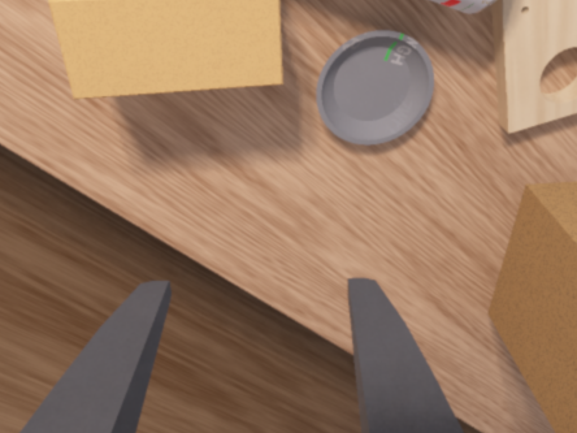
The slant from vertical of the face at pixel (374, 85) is 90 deg.
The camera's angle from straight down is 36 deg.
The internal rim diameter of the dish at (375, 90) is 6cm.
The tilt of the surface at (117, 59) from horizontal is 0 deg.
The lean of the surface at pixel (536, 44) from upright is 90 deg.
